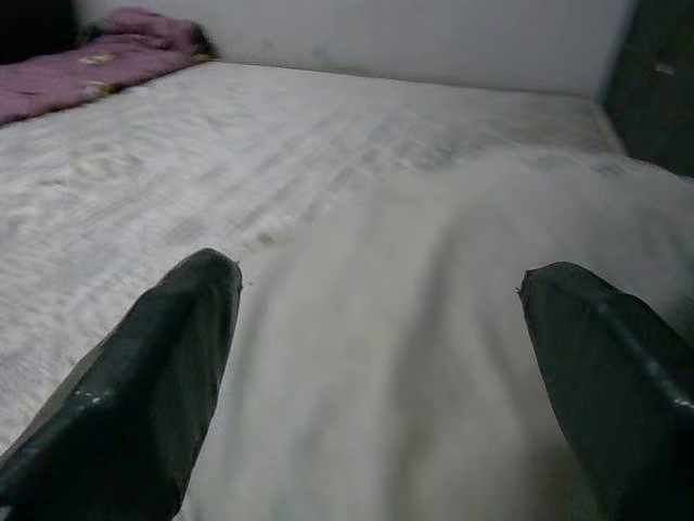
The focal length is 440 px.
From the viewpoint of this photo, the spot at pixel (488, 309) is 0.269 metres away.
As the crow flies, the spot at pixel (260, 328) to the spot at pixel (157, 239) is 0.406 metres.
The direct distance between the spot at pixel (602, 375) and the spot at pixel (461, 319) works out to 0.188 metres.
The z-distance from the camera to the spot at pixel (461, 319) is 0.259 metres.
The spot at pixel (157, 239) lies at roughly 0.616 metres from the camera.
In this photo, of the spot at pixel (260, 328) and the spot at pixel (602, 375), the more distant one is the spot at pixel (260, 328).
From the viewpoint of this photo, the spot at pixel (334, 236) is 0.341 metres away.
In camera coordinates, the spot at pixel (200, 388) has a depth of 0.078 metres.
